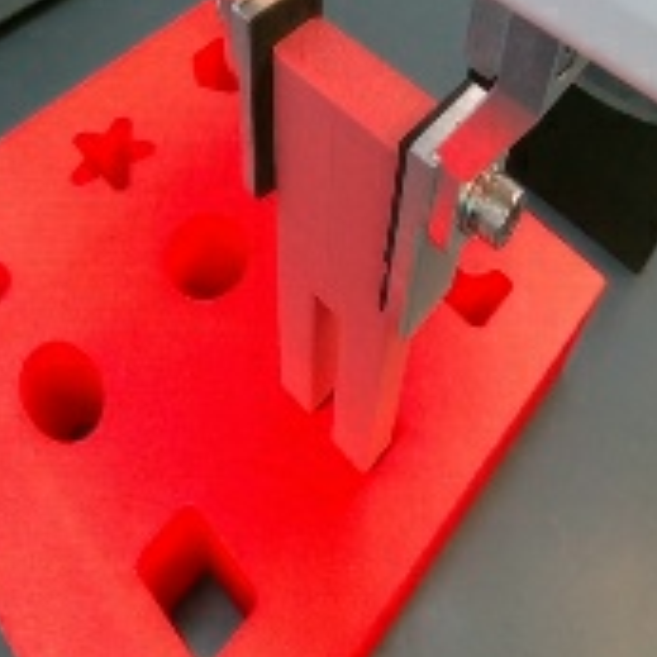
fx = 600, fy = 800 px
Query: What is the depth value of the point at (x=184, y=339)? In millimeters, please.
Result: Roughly 221 millimeters.
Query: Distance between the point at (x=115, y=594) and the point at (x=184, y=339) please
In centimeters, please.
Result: 7.3 centimeters
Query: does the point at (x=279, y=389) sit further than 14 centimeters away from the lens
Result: Yes
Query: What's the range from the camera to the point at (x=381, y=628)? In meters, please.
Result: Close to 0.199 meters.
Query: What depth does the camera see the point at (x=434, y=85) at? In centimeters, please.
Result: It's about 38.3 centimeters away.
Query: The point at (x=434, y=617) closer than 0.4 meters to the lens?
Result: Yes
